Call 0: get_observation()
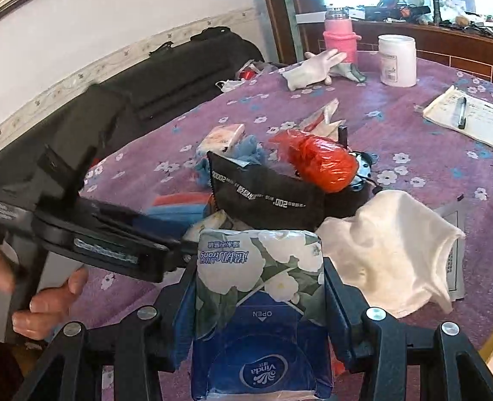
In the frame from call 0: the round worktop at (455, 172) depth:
23.9cm
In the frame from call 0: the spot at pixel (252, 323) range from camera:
9.1cm
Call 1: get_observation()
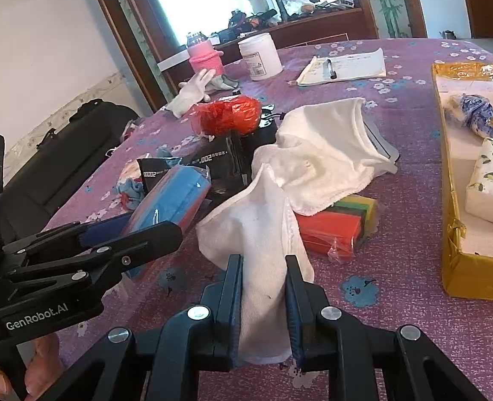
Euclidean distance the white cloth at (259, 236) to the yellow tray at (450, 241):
9.5cm
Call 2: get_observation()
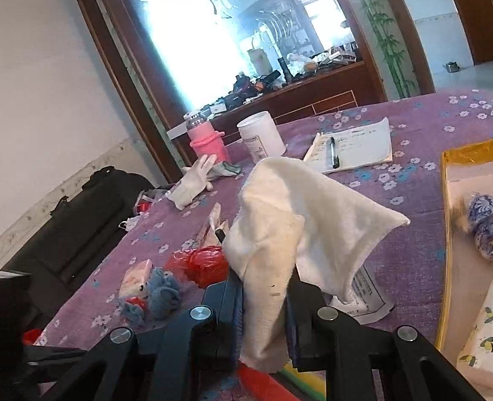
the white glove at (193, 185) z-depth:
61.4cm
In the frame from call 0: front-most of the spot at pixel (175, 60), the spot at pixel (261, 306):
the spot at pixel (261, 306)
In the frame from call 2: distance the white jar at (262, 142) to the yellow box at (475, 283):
51.0cm
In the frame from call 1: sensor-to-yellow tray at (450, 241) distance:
9.8cm
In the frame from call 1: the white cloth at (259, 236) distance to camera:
11.7cm
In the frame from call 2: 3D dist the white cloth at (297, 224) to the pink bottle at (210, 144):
59.5cm
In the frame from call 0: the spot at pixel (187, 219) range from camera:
27.2cm
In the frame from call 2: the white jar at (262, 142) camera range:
58.8cm
